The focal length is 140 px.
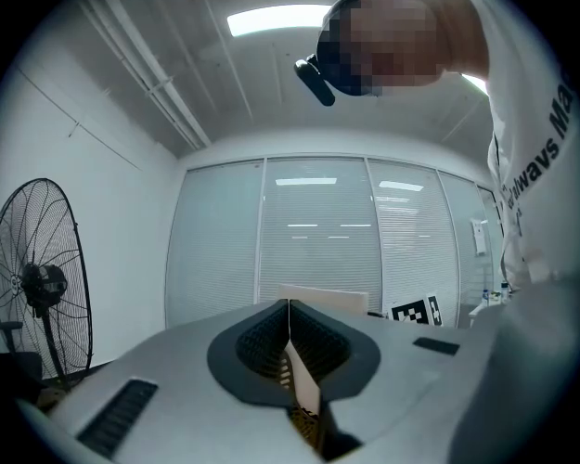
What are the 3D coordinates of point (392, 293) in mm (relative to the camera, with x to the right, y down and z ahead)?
(929, 565, 1051)

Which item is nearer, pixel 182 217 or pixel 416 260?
pixel 416 260

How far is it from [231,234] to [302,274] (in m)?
0.763

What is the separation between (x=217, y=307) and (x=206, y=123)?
2715 mm

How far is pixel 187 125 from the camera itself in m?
1.253

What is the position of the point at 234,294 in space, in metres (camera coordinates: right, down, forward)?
(-0.504, 0.570, 1.159)

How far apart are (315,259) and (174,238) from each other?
5.222 feet

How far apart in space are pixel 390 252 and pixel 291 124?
1.927 meters

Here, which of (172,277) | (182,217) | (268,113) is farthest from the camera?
(268,113)

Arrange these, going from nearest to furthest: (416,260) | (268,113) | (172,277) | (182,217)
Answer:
(416,260) < (172,277) < (182,217) < (268,113)

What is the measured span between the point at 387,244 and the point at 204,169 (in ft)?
7.396

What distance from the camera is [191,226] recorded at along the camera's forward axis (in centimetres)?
136.6

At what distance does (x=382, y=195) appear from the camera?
1.281 m

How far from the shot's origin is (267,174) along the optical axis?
142.8 cm

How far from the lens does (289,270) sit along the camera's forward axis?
3.869 ft

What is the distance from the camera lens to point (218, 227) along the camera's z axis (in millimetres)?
1329

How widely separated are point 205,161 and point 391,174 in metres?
2.299

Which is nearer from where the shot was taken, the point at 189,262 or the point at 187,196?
the point at 189,262

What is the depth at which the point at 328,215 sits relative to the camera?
1268 mm

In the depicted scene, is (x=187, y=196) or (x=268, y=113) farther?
(x=268, y=113)

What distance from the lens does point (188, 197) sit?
147.0cm

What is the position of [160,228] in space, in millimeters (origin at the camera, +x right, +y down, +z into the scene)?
(-1567, -37, 1330)

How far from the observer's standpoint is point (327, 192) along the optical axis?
1325 millimetres
